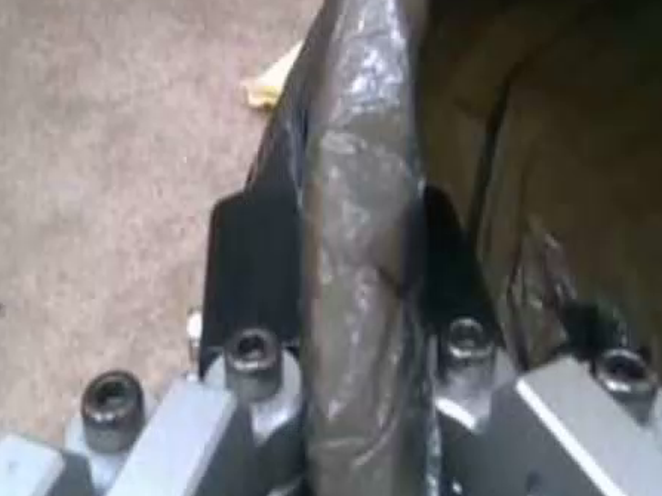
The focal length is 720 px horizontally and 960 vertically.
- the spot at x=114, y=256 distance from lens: 651 millimeters.
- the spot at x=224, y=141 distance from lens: 746 millimeters.
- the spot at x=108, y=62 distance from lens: 793 millimeters.
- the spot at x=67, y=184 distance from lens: 690 millimeters.
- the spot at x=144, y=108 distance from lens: 761 millimeters.
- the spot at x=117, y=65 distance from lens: 792 millimeters.
